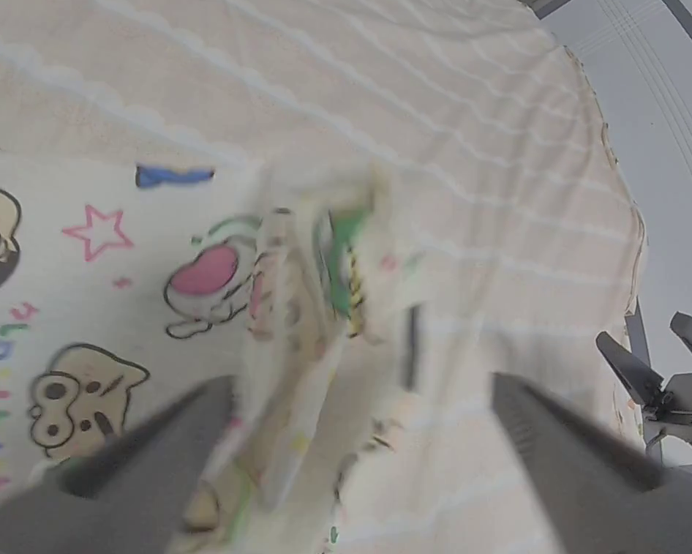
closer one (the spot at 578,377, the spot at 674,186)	the spot at 578,377
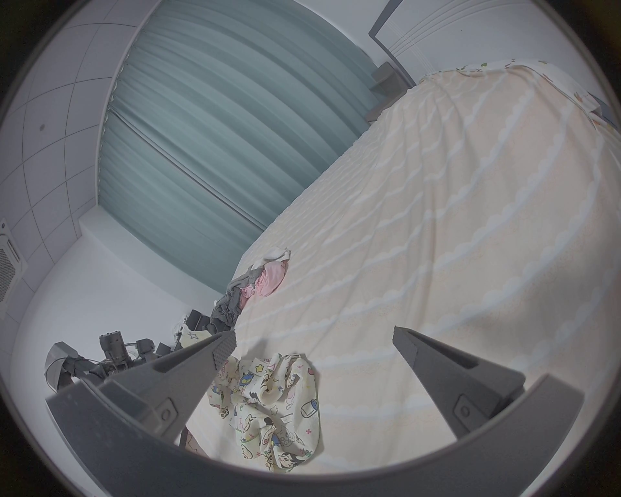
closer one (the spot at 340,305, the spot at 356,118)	the spot at 340,305
